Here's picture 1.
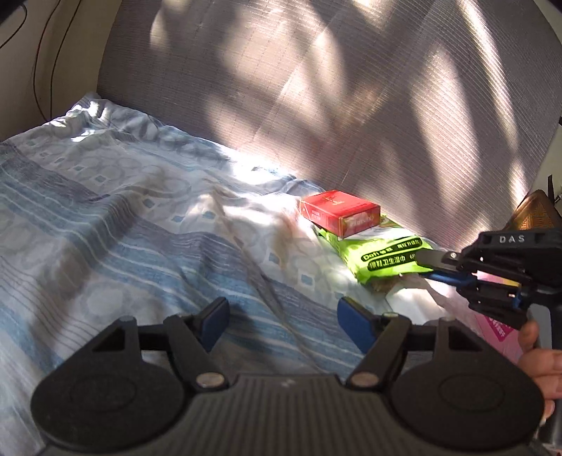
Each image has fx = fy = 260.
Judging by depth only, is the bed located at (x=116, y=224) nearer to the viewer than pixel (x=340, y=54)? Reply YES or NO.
YES
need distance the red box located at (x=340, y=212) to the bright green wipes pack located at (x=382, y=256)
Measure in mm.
around 69 mm
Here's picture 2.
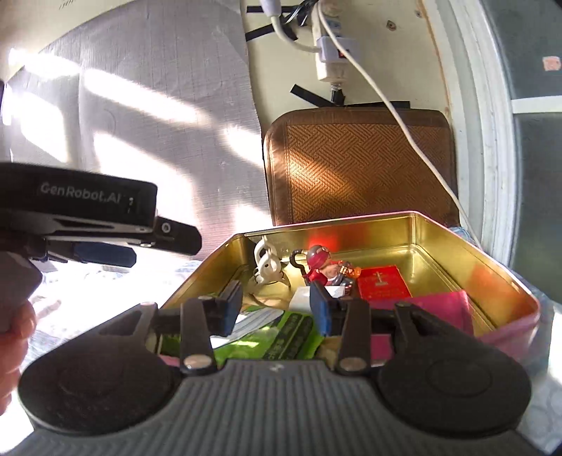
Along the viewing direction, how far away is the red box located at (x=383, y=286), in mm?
around 276 mm
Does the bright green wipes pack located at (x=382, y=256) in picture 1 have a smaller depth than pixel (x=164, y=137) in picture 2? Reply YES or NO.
YES
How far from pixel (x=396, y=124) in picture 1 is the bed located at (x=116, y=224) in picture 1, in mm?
around 362 mm
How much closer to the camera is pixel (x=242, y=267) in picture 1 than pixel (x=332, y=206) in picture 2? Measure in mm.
251 mm
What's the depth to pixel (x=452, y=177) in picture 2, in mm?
around 428 mm
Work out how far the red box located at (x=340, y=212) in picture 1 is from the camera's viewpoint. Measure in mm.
around 275 mm
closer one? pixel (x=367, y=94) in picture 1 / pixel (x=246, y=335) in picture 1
pixel (x=246, y=335) in picture 1
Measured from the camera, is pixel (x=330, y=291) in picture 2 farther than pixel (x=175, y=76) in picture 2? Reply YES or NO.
NO
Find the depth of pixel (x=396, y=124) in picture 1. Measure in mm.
around 325 mm
